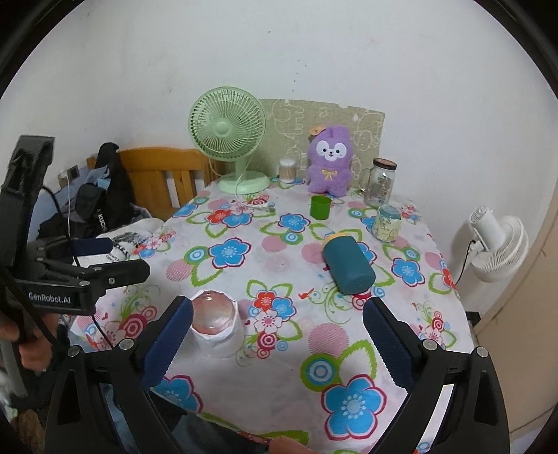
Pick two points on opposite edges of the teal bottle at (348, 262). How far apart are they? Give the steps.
Physical span ~ 6.7 cm
Edges: (330, 273), (365, 254)
Span in the image = sqrt((365 - 330)**2 + (273 - 254)**2) = 40 px
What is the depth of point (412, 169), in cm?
62.0
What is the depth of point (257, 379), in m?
0.227
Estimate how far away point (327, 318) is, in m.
0.304
